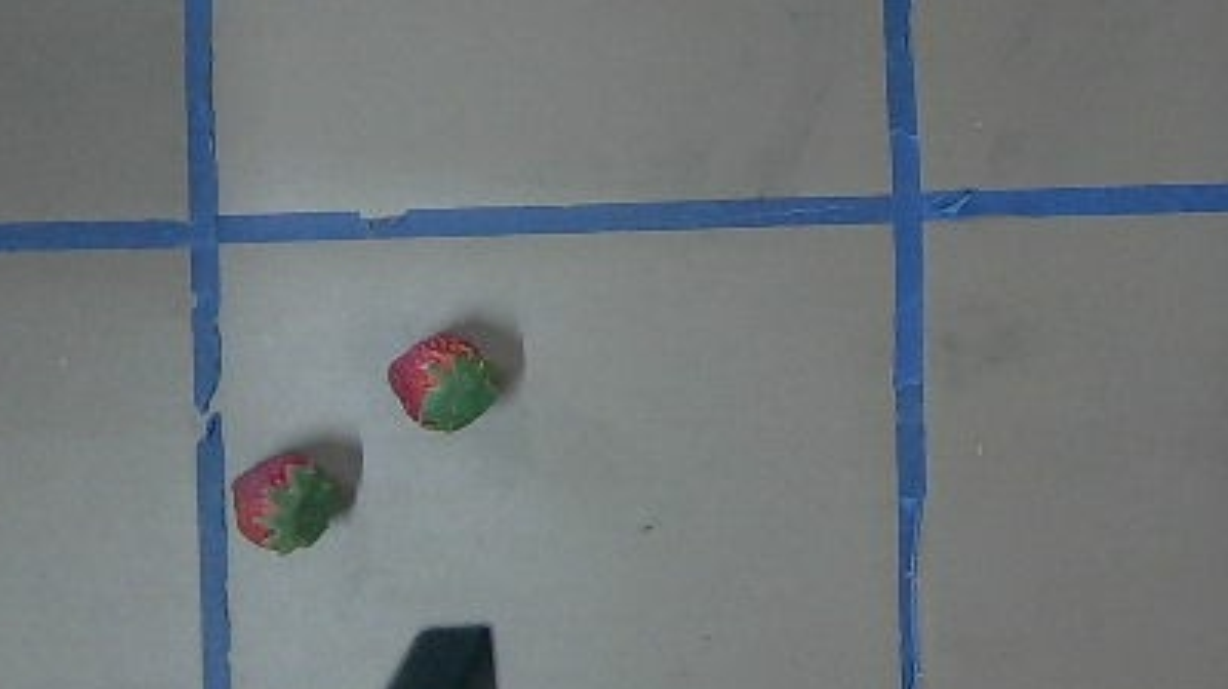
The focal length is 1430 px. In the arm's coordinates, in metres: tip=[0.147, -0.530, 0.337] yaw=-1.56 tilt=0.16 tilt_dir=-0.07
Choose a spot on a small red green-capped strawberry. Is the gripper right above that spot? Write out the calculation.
Small red green-capped strawberry: pixel (444, 379)
Going straight down, the gripper lands at: (850, 358)
Error right in the picture ≈ -0.133 m
Error up in the picture ≈ -0.001 m
Picture right, in the arm's axes = (cos(yaw), sin(yaw)) = (cos(-1.56), sin(-1.56)) = (0.011, -1.000)
Picture up, in the arm's axes = (-sin(yaw), cos(yaw)) = (1.000, 0.011)
Move = error right × picture right + error up × picture up = -0.133 × (0.011, -1.000) + (-0.001) × (1.000, 0.011) = (-0.002, 0.133) m
Goal = tip + move = (0.147, -0.530) + (-0.002, 0.133) = (0.145, -0.397) m
Length of the move = √((-0.002)² + 0.133²) = 0.133 m
Lined up (within 0.02 m)? 0.133 ≥ 0.02, so no
